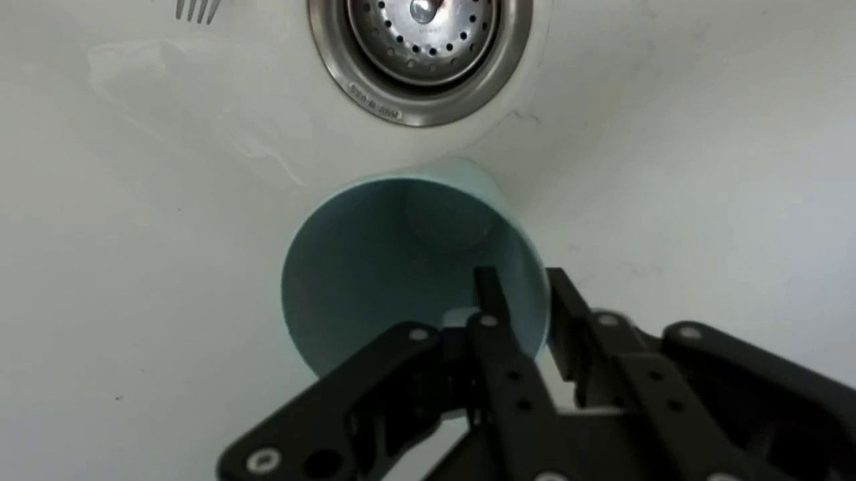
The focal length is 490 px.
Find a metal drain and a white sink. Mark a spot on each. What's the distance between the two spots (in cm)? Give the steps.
Metal drain: pixel (414, 110), depth ≈ 28.0 cm
White sink: pixel (167, 267), depth ≈ 30.7 cm
Gap across the image ≈ 18.0 cm
Depth gap = 30.7 − 28.0 = 2.7 cm
Distance = √(gap across the image² + depth gap²) = √(18.0² + 2.7²) = 18.2 cm
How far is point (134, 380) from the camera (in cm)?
32.7
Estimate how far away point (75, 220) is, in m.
0.294
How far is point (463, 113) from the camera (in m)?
0.275
